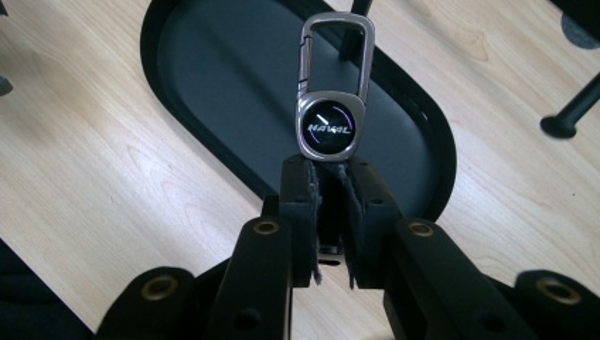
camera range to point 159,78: 11 inches.
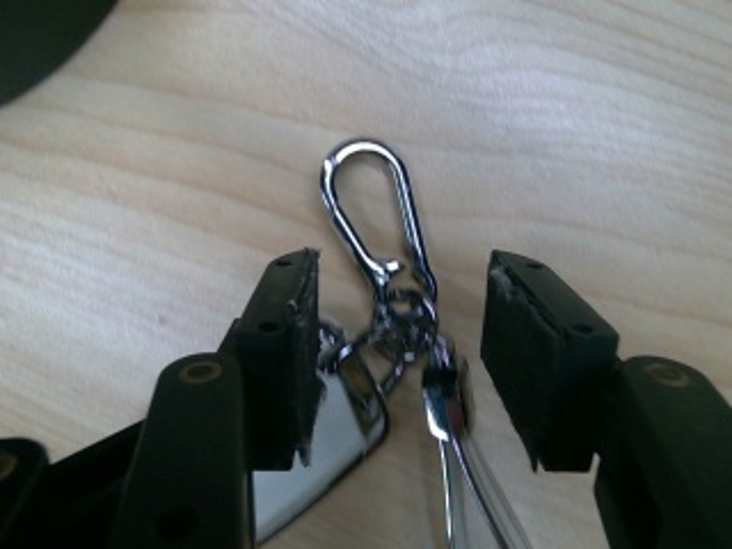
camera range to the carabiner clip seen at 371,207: 5 inches.
